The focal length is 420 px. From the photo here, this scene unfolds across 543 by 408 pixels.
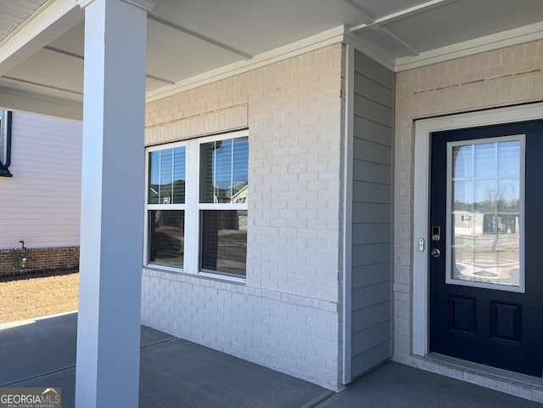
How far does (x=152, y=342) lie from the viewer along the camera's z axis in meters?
4.69

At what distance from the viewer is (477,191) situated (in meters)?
3.76

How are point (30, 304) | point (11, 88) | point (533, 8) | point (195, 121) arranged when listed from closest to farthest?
point (533, 8)
point (195, 121)
point (11, 88)
point (30, 304)

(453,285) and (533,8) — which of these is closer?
(533,8)

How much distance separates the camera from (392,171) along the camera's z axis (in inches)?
162

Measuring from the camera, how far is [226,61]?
4273 millimetres

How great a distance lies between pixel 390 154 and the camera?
409 centimetres

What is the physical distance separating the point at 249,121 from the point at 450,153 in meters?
1.94

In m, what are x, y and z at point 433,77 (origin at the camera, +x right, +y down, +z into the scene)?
(1.50, -1.17, 3.89)

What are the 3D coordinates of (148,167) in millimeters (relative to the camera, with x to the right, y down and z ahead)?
(-1684, -503, 5715)

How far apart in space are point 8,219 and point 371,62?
9.05m

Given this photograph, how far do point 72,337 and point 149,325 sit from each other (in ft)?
2.91

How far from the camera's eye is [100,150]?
7.36 ft

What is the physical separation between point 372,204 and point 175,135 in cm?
256

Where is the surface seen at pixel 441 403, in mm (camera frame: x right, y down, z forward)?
(1309, 1531, 3225)

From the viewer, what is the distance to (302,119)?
3.76 metres

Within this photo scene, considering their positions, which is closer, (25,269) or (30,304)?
(30,304)

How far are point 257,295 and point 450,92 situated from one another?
259 centimetres

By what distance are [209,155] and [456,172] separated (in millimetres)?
2606

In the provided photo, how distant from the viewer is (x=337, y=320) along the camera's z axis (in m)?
3.46

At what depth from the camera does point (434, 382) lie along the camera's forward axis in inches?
141

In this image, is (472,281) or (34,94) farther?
(34,94)

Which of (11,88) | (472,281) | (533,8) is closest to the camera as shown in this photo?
(533,8)
